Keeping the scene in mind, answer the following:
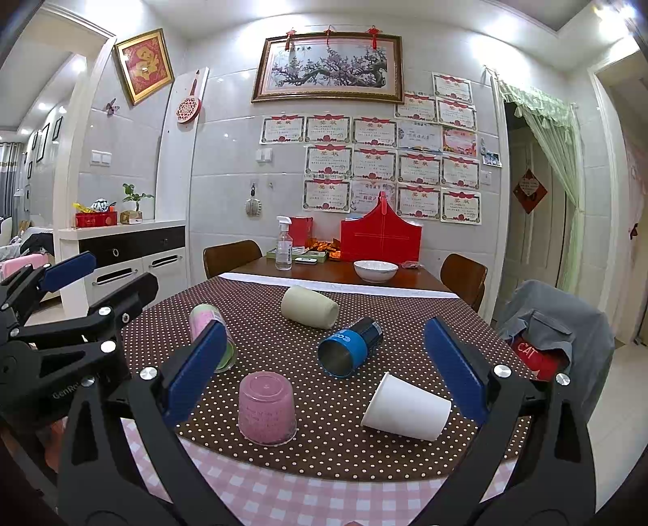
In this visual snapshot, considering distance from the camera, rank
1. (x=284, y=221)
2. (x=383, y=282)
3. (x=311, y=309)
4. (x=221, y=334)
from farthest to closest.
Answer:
(x=284, y=221), (x=383, y=282), (x=311, y=309), (x=221, y=334)

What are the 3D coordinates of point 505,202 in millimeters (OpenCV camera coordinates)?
(1166, -306, 1295)

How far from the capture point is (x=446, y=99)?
4.100ft

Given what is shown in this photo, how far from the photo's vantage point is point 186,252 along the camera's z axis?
1585mm

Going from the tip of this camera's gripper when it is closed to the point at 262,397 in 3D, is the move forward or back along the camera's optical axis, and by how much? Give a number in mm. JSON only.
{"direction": "forward", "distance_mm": 80}

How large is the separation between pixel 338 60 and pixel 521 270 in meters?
2.357

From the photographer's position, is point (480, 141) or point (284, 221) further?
point (480, 141)

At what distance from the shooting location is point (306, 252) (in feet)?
4.215

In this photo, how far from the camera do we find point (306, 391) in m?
0.312

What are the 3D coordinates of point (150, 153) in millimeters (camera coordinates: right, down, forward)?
(-1295, -714, 1425)

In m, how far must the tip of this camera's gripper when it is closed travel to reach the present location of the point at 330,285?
0.700

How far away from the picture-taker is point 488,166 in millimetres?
1279

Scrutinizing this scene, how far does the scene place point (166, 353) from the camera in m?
0.341

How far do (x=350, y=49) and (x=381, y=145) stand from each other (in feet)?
2.435

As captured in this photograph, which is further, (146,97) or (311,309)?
(146,97)

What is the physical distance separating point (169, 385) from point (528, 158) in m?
2.698

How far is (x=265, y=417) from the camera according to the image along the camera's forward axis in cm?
20.2

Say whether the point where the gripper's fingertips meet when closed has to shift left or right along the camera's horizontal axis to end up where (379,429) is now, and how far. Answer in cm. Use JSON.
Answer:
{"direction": "right", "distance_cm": 5.9}

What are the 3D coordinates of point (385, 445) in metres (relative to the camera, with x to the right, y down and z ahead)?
(0.067, 0.219, 0.211)

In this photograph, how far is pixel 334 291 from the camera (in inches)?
30.00

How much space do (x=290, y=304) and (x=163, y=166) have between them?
168.8cm

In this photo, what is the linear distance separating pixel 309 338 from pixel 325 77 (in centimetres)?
153.1

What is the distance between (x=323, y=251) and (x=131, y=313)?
4.086 feet

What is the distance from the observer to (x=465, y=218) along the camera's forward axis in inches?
53.14

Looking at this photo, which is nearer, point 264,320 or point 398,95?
point 264,320

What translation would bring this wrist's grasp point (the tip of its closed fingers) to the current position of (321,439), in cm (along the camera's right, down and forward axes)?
(-0.6, 17.6, 9.2)

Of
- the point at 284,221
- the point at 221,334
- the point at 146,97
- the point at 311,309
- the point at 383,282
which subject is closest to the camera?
the point at 221,334
